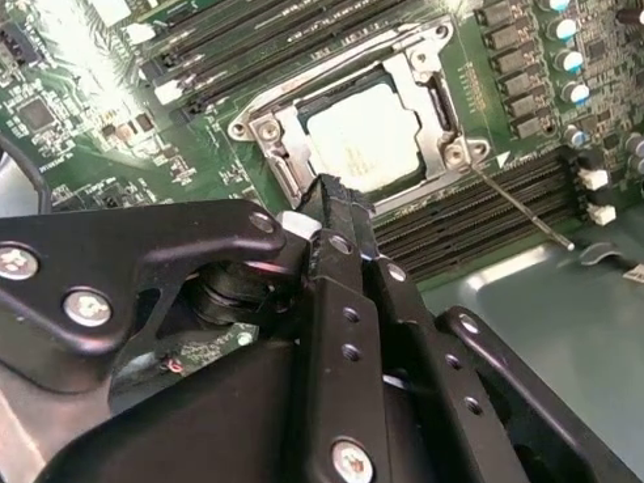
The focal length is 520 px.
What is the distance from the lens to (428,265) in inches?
10.43

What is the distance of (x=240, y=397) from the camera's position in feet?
0.237

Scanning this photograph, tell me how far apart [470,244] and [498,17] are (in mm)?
105

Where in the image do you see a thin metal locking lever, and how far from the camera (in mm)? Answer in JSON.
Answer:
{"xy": [518, 204], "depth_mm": 250}

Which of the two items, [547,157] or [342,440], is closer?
[342,440]

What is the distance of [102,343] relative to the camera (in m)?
0.065

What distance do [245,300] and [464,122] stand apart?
161mm

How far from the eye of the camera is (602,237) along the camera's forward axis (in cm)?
25.6

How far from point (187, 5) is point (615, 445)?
0.689 feet

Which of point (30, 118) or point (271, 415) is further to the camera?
point (30, 118)

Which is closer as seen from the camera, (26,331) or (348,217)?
(26,331)

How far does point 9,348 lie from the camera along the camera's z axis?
64 millimetres

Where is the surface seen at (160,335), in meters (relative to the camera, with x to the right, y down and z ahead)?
(-0.030, 0.018, 0.096)

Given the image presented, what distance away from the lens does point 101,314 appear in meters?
0.068

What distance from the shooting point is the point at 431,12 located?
0.688 ft

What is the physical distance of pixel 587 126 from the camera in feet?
0.777

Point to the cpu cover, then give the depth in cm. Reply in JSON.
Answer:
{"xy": [275, 143], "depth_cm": 22.6}

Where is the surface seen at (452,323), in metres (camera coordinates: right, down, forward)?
(0.029, 0.018, 0.117)

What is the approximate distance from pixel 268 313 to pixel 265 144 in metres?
0.127
